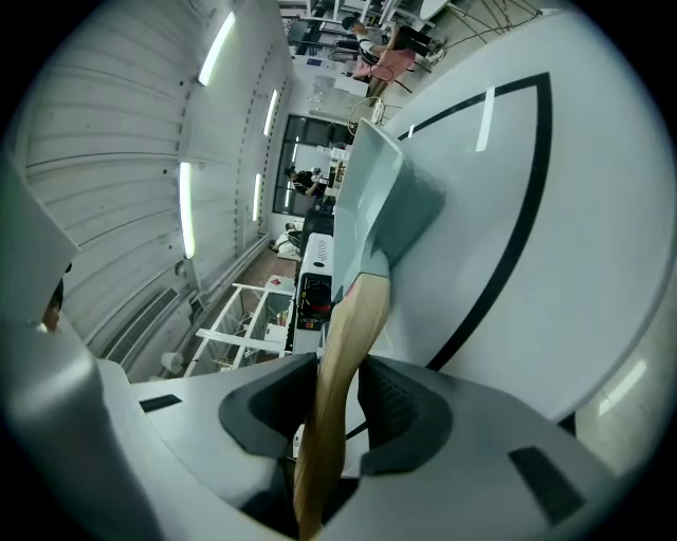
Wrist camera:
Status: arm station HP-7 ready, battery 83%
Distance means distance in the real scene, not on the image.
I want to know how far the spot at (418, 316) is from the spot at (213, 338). ~2.01 m
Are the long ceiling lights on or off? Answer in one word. On
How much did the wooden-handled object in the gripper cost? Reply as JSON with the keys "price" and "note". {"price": null, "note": "The photo can't tell what it cost."}
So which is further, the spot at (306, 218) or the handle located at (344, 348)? the spot at (306, 218)
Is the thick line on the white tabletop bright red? No, it's black.
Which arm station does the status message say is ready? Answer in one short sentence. The arm station that is ready is HP-7.
